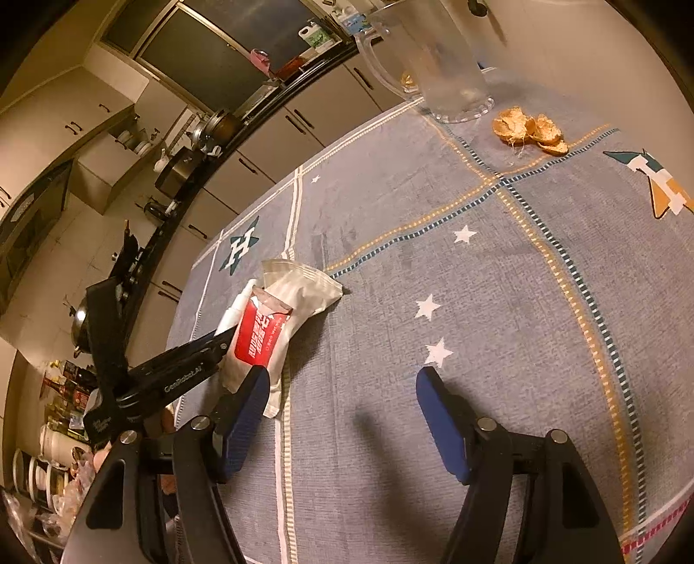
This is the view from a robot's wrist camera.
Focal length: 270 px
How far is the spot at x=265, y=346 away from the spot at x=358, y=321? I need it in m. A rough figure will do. Straight-line distance, the spot at x=265, y=346 to the spot at x=358, y=321: 0.07 m.
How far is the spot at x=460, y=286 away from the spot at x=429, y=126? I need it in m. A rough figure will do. Straight-line distance, the spot at x=460, y=286 to the spot at x=429, y=126: 0.22 m.
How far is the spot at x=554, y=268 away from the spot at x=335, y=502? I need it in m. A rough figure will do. Straight-line distance, the spot at x=554, y=268 to the spot at x=335, y=502: 0.18 m.
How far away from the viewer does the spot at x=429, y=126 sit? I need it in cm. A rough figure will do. In this image, the depth of the spot at x=429, y=126 is roughly 24 cm.
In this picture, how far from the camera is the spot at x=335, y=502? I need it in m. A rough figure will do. The range from the camera to the spot at x=335, y=502 is 0.12 m.
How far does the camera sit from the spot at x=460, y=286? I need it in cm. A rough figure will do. The z-distance from the camera to the spot at x=460, y=286 is 15 cm.
